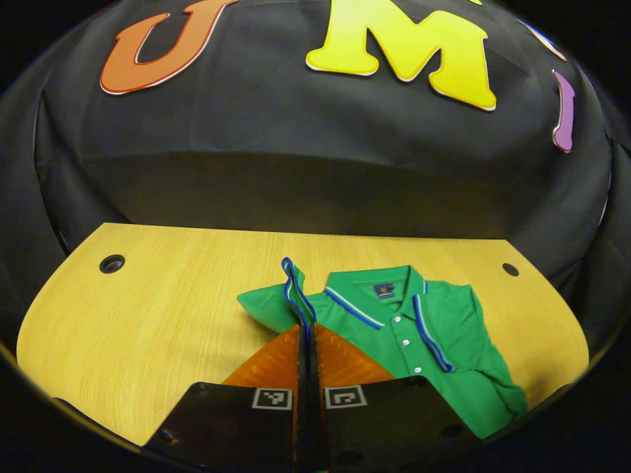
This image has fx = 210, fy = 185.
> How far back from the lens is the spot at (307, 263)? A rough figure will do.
Around 0.34 m
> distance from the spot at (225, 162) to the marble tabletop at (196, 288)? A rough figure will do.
No marble tabletop in view, so I can't say.
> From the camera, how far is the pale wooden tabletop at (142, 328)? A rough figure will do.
Around 0.18 m
